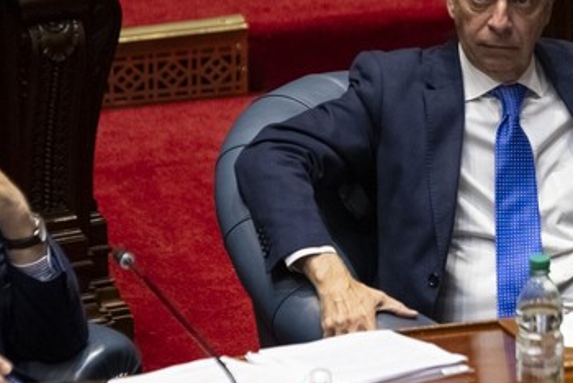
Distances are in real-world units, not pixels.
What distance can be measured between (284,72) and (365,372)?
635 centimetres

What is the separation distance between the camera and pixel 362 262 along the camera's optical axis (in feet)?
25.9

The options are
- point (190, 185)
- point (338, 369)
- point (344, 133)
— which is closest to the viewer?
point (338, 369)

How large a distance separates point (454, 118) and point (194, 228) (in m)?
3.19

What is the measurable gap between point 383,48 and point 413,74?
16.5ft

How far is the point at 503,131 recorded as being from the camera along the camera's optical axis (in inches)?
305

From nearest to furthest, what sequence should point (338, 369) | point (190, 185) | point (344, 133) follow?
point (338, 369), point (344, 133), point (190, 185)

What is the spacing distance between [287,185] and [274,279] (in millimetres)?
162

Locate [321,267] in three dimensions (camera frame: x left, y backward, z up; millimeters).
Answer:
(-56, -7263, -120)

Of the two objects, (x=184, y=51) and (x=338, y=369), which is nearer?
(x=338, y=369)

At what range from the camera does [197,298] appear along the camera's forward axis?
1015cm

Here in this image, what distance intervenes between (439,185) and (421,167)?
0.04 metres

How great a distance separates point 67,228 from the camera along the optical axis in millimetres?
9775

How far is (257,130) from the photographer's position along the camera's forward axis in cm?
782

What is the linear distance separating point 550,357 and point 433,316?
1.62 meters

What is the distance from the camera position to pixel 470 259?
303 inches

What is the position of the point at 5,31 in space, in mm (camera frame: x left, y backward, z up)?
(582, -9526, 331)

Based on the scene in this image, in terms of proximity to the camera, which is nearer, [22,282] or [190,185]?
[22,282]

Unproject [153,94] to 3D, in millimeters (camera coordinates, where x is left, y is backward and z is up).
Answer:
(358, -12349, 262)

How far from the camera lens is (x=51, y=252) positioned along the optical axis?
7.17m

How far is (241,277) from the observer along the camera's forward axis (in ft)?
25.1

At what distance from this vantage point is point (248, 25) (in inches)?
492
